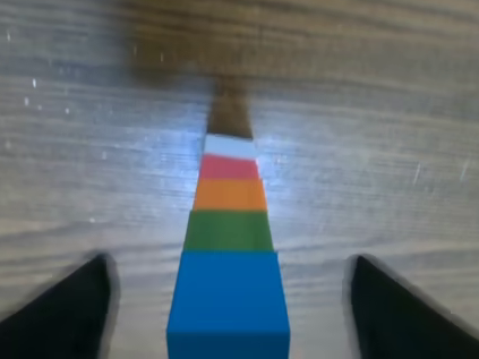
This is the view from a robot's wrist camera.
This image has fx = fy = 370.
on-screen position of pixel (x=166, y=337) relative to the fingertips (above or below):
below
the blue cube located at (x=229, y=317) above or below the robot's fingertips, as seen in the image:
below
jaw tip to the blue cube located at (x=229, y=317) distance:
19 mm
